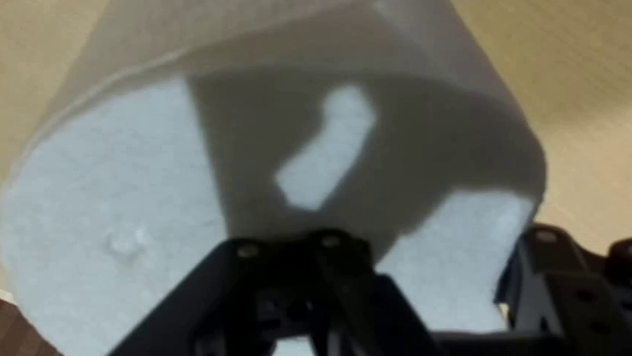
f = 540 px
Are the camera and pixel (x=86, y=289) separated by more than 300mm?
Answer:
nope
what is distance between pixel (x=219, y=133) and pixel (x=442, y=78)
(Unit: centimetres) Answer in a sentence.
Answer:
The real-world distance between pixel (x=219, y=133) and pixel (x=442, y=78) is approximately 4.7cm.
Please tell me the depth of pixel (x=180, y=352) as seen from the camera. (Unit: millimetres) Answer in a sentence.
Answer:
The camera sees pixel (x=180, y=352) at a depth of 91mm.
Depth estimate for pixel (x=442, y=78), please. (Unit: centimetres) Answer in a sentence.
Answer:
Pixel (x=442, y=78) has a depth from the camera of 10.9cm.
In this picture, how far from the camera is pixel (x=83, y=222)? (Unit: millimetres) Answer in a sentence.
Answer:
The camera is separated from pixel (x=83, y=222) by 126mm.
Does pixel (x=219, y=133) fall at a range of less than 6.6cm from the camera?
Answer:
nope
